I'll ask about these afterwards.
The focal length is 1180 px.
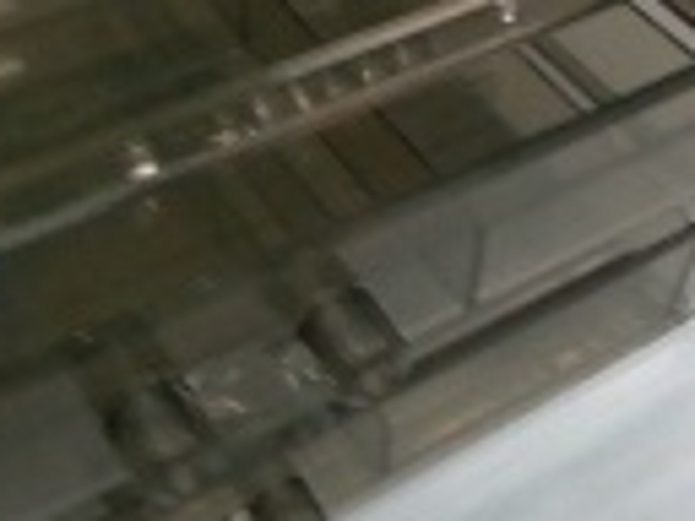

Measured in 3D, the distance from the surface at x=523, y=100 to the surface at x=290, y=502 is 81 mm.
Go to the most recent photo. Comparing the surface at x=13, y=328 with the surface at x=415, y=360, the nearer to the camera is the surface at x=13, y=328.
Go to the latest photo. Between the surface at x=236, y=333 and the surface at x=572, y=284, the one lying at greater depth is the surface at x=572, y=284.
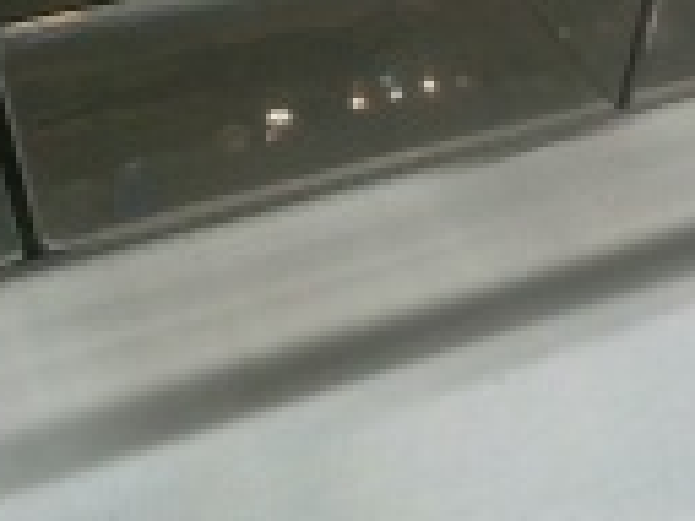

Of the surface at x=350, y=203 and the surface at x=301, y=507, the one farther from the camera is the surface at x=350, y=203.
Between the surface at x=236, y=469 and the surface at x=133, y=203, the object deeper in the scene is the surface at x=236, y=469.
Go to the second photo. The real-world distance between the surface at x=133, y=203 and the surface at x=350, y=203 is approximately 111 mm.
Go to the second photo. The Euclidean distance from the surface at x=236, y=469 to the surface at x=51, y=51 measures 98 mm.
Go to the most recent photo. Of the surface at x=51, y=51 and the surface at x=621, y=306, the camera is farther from the surface at x=621, y=306.
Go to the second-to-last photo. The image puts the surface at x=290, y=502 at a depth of 202 mm.
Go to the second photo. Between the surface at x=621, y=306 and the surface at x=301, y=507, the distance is 71 mm.
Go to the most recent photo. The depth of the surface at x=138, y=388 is 202 mm.
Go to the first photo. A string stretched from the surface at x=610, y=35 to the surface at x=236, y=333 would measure 68 mm.
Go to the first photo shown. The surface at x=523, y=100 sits 165 mm from the camera.
